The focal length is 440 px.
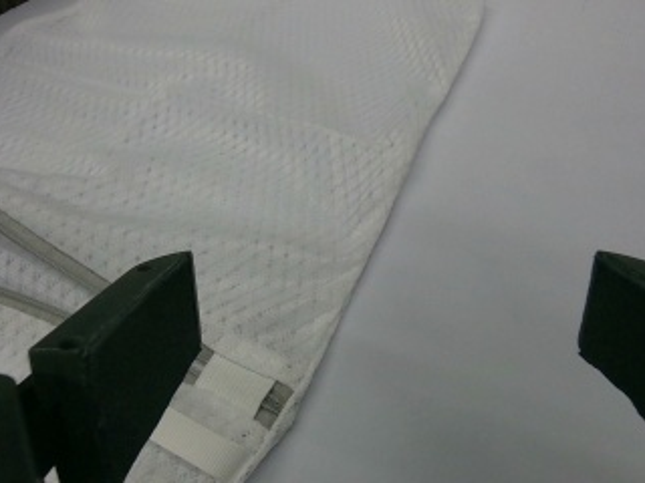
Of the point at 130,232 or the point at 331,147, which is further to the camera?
the point at 331,147

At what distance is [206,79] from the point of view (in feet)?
0.831

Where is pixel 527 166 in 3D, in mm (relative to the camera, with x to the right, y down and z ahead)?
(98, -36, 203)

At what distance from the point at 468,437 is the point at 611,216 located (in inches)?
4.66

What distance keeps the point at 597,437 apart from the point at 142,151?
0.222m

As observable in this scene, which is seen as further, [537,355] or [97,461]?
[537,355]

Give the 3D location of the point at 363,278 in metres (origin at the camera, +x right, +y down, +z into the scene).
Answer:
(0.016, 0.014, 0.169)

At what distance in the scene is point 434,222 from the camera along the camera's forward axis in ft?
0.606

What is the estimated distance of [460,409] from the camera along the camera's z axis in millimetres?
137

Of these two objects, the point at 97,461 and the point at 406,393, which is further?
the point at 406,393

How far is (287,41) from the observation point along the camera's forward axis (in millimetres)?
278

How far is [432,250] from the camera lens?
0.175m

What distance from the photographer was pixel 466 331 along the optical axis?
15.3 cm

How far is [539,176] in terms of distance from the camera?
19.8 centimetres

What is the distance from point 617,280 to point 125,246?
170 millimetres

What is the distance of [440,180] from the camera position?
19.9cm

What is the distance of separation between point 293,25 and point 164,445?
0.261 m
